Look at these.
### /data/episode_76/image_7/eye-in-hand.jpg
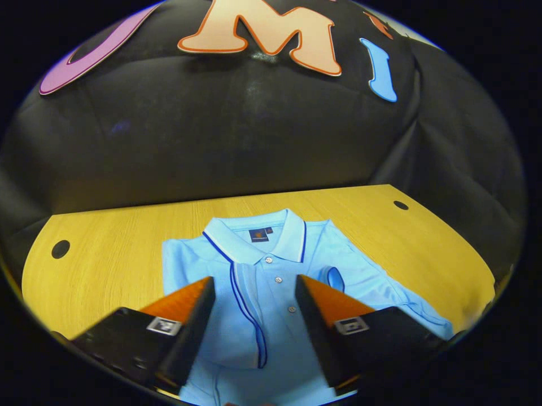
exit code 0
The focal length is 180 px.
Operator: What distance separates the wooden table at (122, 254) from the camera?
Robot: Roughly 17.6 cm
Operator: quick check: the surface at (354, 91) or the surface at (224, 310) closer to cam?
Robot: The surface at (224, 310)
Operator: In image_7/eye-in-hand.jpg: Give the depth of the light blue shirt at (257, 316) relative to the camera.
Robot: Roughly 14.7 cm
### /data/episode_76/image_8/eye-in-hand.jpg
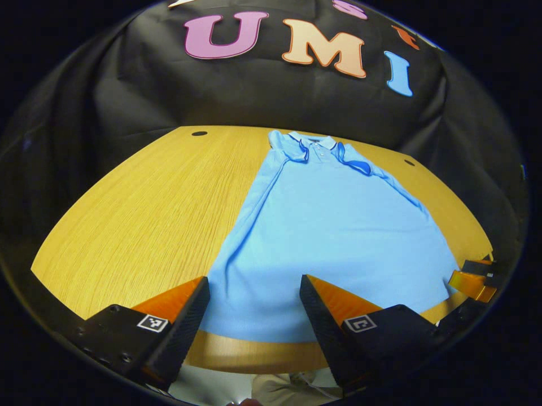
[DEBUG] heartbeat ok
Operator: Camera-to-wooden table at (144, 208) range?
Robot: Roughly 22.3 cm
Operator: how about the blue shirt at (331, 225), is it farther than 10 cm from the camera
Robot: Yes
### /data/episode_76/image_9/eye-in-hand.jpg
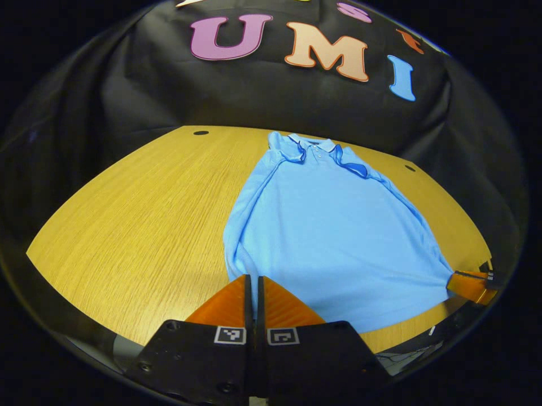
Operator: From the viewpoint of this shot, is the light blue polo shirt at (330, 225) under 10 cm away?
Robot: No
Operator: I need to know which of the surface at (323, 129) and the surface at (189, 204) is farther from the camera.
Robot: The surface at (323, 129)
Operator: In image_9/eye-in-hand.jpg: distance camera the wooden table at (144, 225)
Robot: Roughly 19.5 cm
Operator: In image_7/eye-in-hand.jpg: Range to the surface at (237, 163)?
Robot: Roughly 31.8 cm
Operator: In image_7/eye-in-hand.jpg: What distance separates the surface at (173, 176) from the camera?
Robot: Roughly 27.9 cm
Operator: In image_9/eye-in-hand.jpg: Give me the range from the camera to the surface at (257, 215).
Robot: Roughly 24.0 cm
